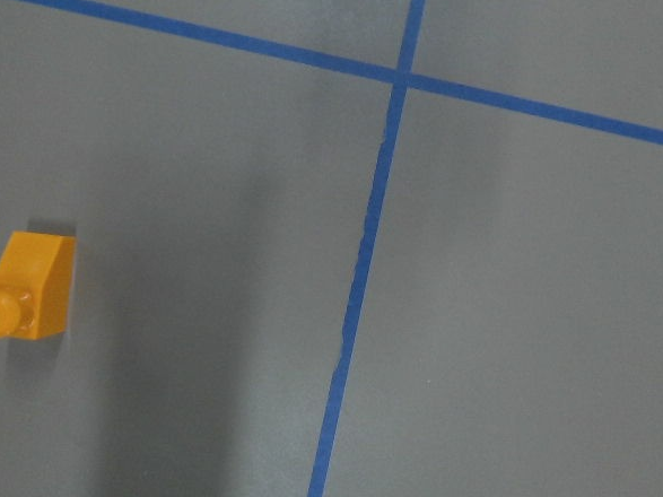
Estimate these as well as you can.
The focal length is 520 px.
What's the distance to pixel [360, 365] from the camera position?
Roughly 14.1 inches
How far away from the viewer does pixel [281, 395] sit?
Roughly 14.0 inches
What's the z-distance of pixel [624, 285] from the camera?
Roughly 14.4 inches
Can you measure pixel [111, 98] to pixel [281, 395]?
Roughly 9.1 inches
Give the depth of pixel [654, 129] relative to the camera.
Roughly 14.4 inches
Does the gap between the lens and pixel [18, 460] exceed 30 inches? Return a boolean.
False
What's the distance to pixel [111, 98] from the camera position?
Roughly 13.9 inches
what is distance of pixel [494, 136] to the camera
Roughly 14.2 inches
